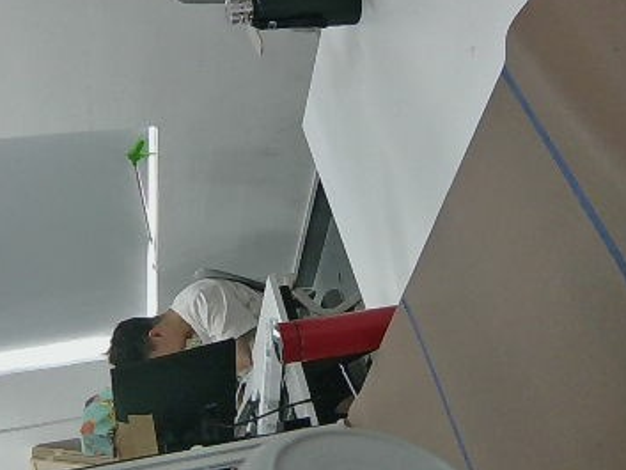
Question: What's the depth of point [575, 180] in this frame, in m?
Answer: 0.697m.

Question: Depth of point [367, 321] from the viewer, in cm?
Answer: 128.4cm.

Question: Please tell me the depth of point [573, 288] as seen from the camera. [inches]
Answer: 28.5in.

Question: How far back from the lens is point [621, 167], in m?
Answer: 0.637m.

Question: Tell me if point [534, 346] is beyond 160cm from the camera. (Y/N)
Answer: N.

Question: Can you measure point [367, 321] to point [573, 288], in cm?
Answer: 58.5cm.

